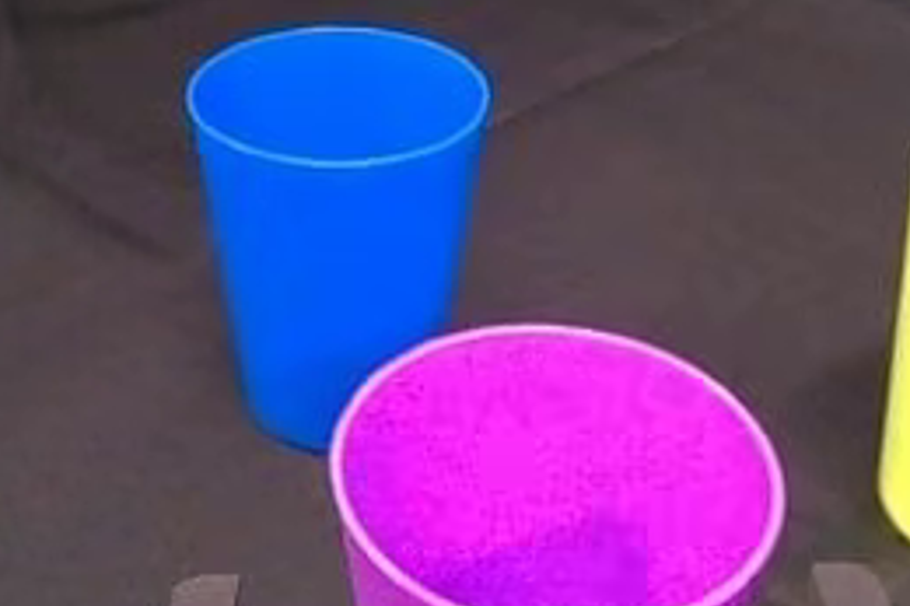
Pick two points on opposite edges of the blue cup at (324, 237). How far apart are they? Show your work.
Actual span ≈ 5.6 cm
Edges: (215, 256), (470, 212)
Span in the image = sqrt((470 - 215)^2 + (256 - 212)^2) = 259 px
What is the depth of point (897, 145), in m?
0.45
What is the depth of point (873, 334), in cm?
36.2
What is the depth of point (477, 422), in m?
0.23
